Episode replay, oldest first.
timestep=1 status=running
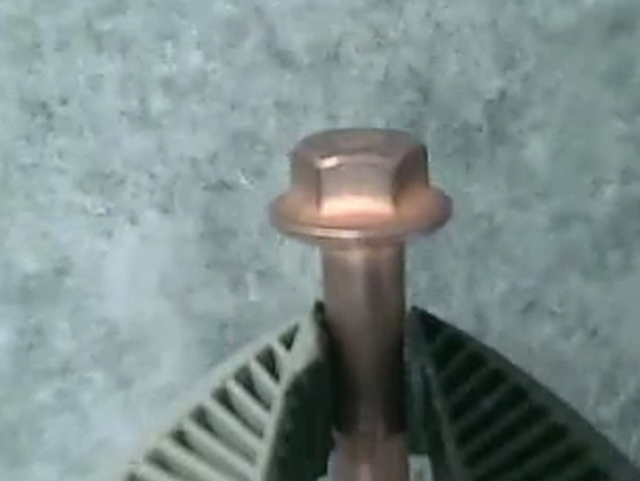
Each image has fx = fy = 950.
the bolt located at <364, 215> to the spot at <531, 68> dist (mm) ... 62
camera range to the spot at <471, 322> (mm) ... 147
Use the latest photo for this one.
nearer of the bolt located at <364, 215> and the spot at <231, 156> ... bolt located at <364, 215>
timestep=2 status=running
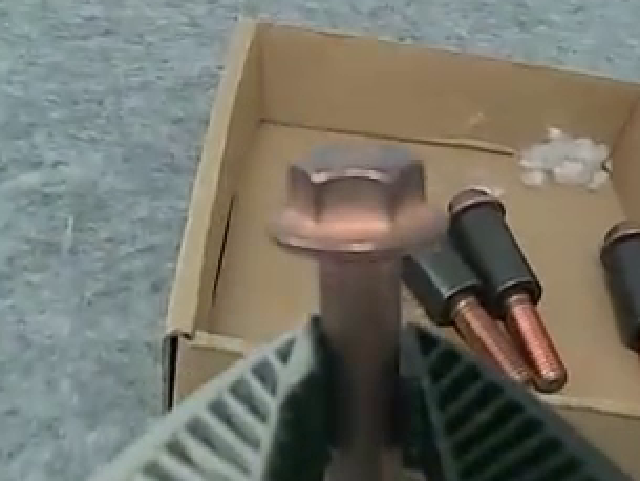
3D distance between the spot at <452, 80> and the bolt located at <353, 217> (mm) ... 240
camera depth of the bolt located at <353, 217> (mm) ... 108
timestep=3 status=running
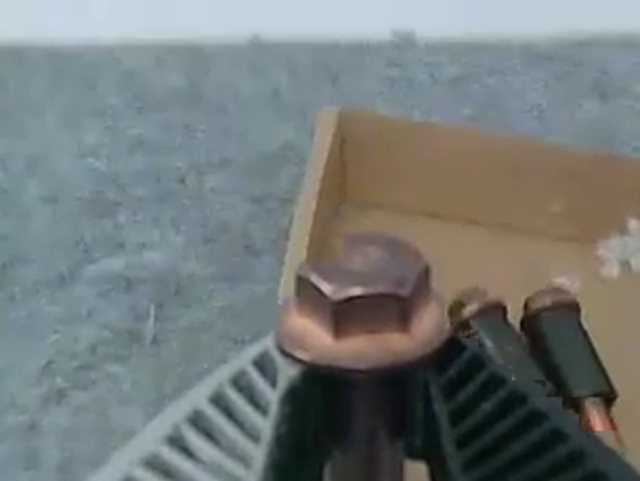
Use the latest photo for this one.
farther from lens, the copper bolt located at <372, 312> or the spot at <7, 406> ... spot at <7, 406>
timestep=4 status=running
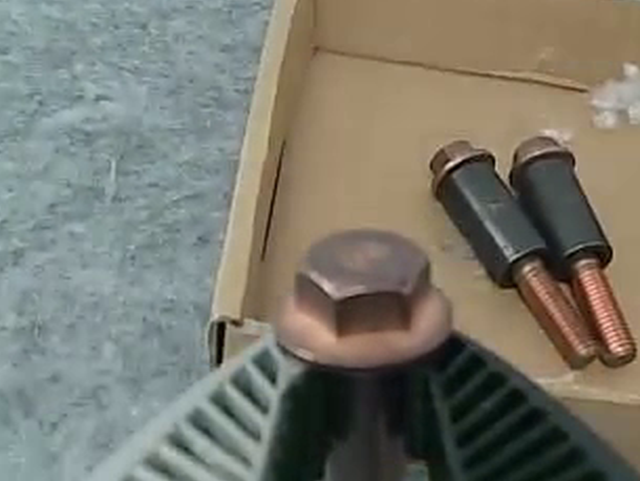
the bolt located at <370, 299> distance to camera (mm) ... 108
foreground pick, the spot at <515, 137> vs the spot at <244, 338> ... spot at <244, 338>
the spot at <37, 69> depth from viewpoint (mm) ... 309
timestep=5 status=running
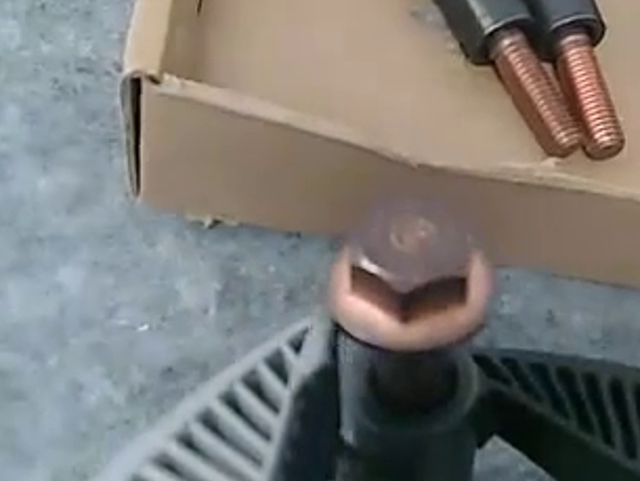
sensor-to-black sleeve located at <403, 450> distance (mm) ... 124
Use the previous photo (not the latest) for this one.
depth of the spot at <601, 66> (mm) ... 314
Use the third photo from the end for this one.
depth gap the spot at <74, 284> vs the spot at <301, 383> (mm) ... 201
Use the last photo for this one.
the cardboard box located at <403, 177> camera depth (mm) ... 172
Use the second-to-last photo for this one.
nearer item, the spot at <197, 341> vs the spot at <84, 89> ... spot at <197, 341>
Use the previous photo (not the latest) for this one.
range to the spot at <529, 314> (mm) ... 255
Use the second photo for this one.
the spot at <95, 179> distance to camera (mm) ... 319
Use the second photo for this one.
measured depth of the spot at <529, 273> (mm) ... 279
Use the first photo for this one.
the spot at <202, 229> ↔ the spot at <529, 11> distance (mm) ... 65
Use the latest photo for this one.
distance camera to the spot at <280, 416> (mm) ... 102
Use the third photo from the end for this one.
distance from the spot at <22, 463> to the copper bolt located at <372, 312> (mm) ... 177
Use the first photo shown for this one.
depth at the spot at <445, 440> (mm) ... 100
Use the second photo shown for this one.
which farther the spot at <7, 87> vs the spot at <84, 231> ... spot at <7, 87>
